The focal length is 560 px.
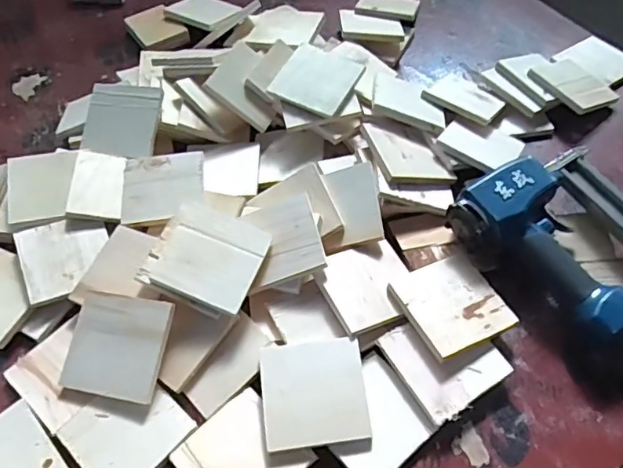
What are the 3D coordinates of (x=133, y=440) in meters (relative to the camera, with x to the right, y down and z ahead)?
(-0.153, 0.177, 0.485)

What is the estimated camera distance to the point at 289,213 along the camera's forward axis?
1.892ft

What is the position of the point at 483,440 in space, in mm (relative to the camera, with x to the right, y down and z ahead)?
(148, 178, 486)

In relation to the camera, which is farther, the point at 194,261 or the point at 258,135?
the point at 258,135

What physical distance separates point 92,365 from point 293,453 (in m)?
0.197

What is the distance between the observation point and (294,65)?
67.3 centimetres

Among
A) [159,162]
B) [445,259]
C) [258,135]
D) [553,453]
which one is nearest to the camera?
[553,453]

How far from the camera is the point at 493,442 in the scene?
48.4 cm

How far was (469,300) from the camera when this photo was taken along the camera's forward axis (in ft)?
1.750

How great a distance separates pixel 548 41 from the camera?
2.599 feet

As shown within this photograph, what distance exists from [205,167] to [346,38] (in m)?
0.292

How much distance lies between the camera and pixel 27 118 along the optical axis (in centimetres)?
75.9

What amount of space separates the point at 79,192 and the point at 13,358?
7.10 inches

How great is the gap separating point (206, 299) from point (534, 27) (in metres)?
0.633

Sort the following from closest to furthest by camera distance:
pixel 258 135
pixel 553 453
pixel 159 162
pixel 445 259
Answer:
pixel 553 453
pixel 445 259
pixel 159 162
pixel 258 135

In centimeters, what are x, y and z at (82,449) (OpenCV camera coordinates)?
(-19.5, 18.4, 48.1)

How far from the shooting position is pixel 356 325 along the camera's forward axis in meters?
0.520

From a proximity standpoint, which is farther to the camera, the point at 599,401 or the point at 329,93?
the point at 329,93

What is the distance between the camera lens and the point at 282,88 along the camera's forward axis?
66.0 cm

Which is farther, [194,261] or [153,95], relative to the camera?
[153,95]

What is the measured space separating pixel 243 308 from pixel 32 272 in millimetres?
217

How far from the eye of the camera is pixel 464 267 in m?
0.555

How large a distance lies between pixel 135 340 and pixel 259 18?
1.662 ft
